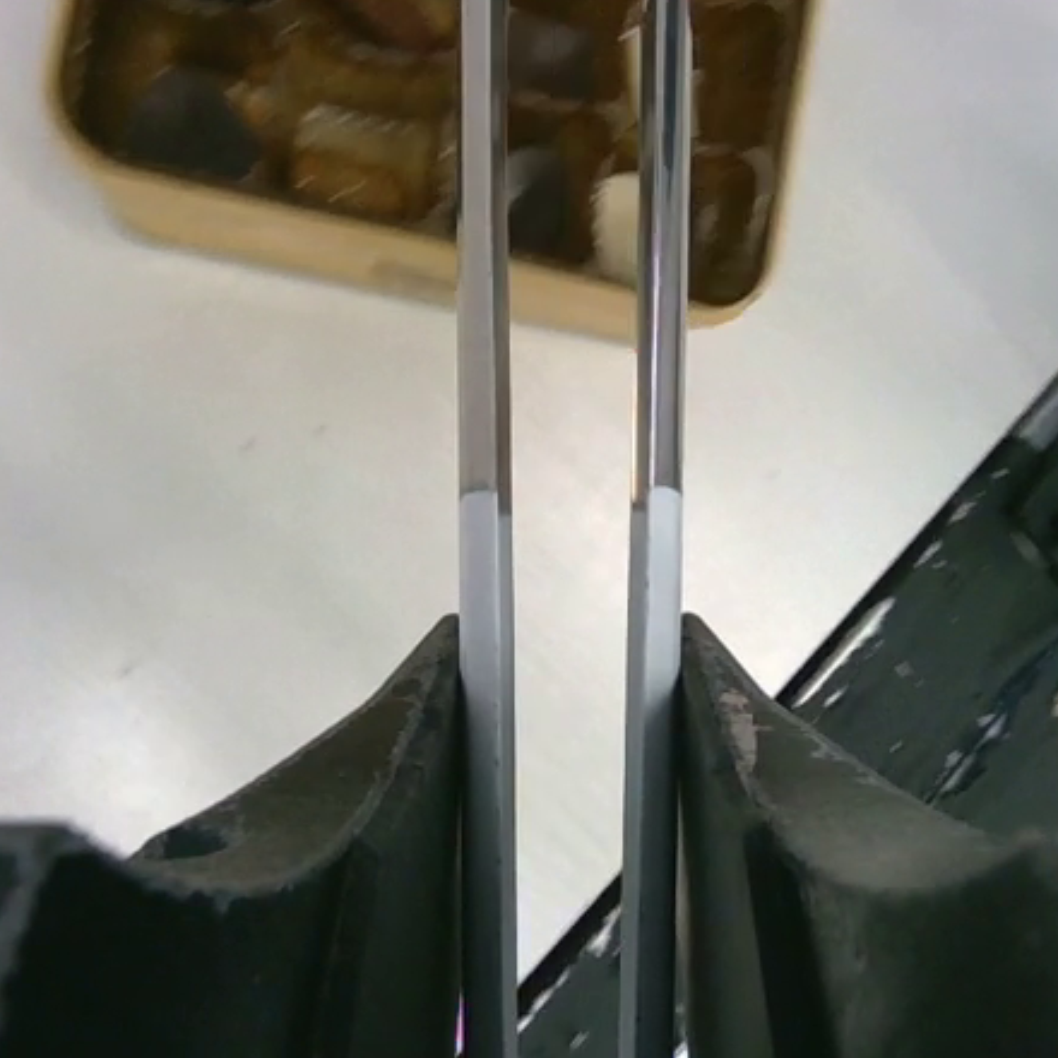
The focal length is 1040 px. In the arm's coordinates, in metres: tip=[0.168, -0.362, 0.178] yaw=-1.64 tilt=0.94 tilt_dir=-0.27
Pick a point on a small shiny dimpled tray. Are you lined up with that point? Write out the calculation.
Small shiny dimpled tray: pixel (253, 51)
Going straight down, the gripper lands at: (434, 586)
Offset right in the picture ≈ -0.051 m
Offset up in the picture ≈ 0.137 m
Picture right, in the arm's axes = (cos(yaw), sin(yaw)) = (cos(-1.64), sin(-1.64)) = (-0.069, -0.998)
Picture up, in the arm's axes = (-sin(yaw), cos(yaw)) = (0.998, -0.069)
Move = offset right × picture right + offset up × picture up = -0.051 × (-0.069, -0.998) + 0.137 × (0.998, -0.069) = (0.140, 0.041) m
Goal = tip + move = (0.168, -0.362) + (0.140, 0.041) = (0.308, -0.321) m
Length of the move = √(0.140² + 0.041²) = 0.146 m
Lined up (within 0.02 m)? 0.146 ≥ 0.02, so no
